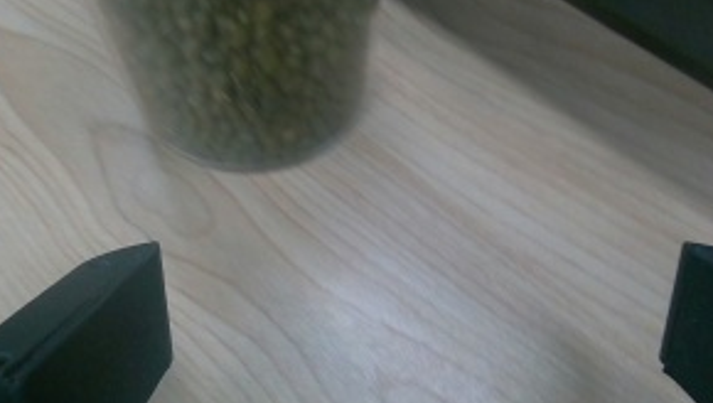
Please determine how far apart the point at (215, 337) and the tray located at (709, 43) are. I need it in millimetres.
Close to 137 millimetres.

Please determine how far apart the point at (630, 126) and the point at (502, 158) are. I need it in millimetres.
Close to 36 millimetres.

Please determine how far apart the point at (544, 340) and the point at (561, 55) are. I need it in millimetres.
Close to 82 millimetres.

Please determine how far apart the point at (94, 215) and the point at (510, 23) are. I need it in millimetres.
Close to 121 millimetres.

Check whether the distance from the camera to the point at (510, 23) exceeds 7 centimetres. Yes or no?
Yes

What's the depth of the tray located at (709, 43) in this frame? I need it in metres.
I'd say 0.133 metres.

